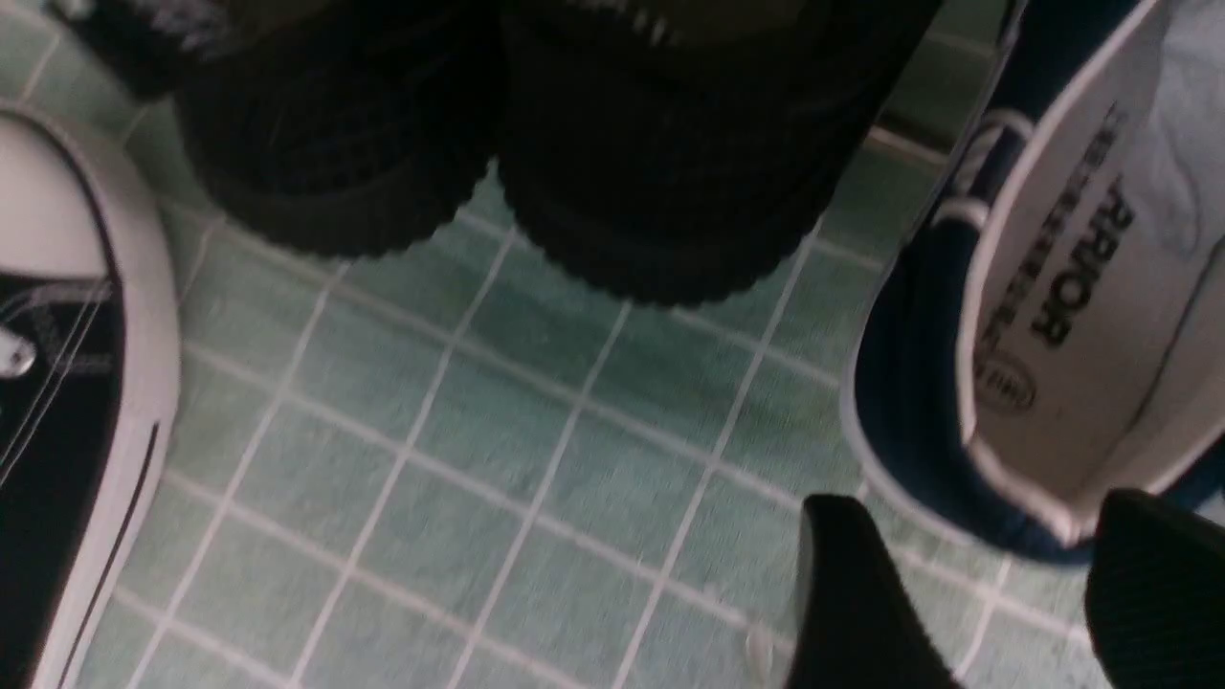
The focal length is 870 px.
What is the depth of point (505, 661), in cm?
27.6
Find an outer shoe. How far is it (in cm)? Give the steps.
Position in the image: (87, 288)
Edge pixels: (89, 133), (89, 641)
Apparent size = 641 − 133 = 508 px
Real size ≈ 16.2 cm
Distance = focal length × real size / apparent size = 870 × 16.2 / 508 = 27.7 cm
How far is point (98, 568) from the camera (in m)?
0.28
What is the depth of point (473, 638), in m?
0.28
